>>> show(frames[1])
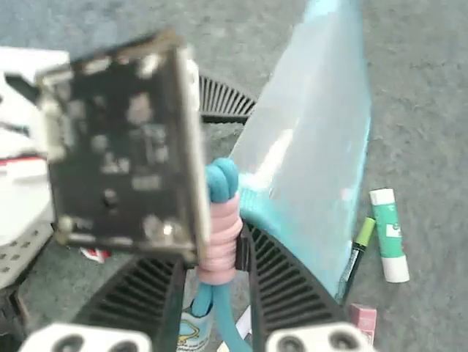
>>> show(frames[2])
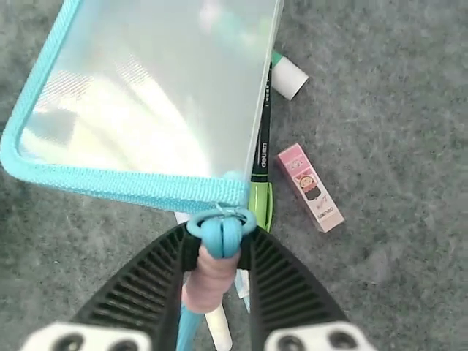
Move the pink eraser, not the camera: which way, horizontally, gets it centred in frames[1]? Left
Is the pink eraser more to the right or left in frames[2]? Right
